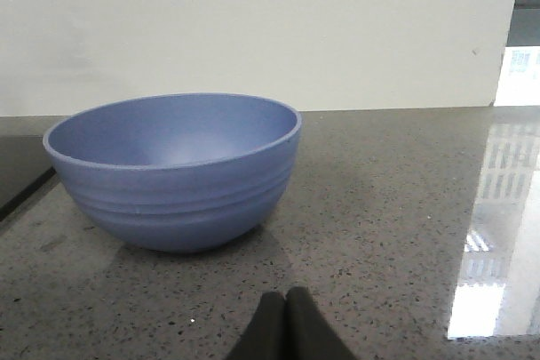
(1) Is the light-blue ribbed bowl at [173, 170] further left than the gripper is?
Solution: Yes
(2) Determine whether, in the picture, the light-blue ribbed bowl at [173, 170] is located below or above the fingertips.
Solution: Above
